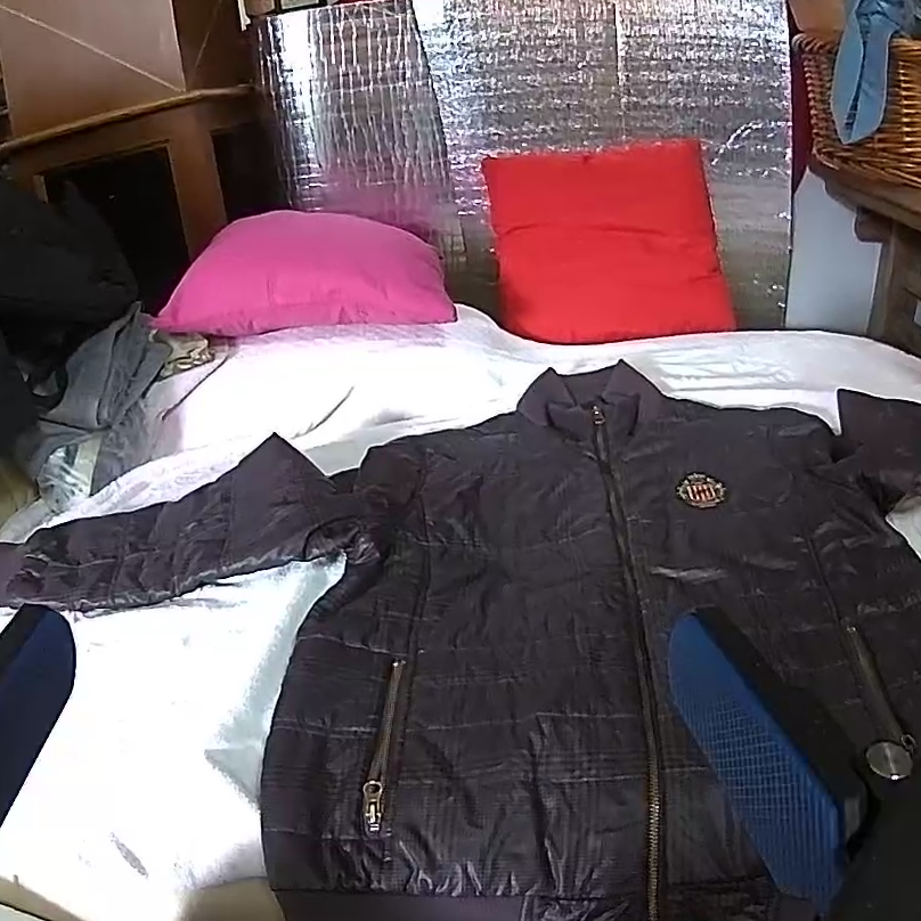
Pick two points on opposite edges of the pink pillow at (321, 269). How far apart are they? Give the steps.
Physical span ≈ 36.7 cm
Edges: (183, 279), (439, 261)
Span in pixels = √((439 − 183)² + (279 − 261)²) = 257 px
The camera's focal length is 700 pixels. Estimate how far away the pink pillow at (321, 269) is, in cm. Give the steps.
Distance from the camera = focal length × physical span ÷ span in pixels = 700 × 36.7 ÷ 257 = 100.0 cm
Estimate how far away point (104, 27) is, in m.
1.009
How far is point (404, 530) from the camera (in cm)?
61.8
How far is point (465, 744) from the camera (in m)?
0.393
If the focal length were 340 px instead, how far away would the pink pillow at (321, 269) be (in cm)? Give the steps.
Distance from the camera = focal length × physical span ÷ span in pixels = 340 × 36.7 ÷ 257 = 48.6 cm
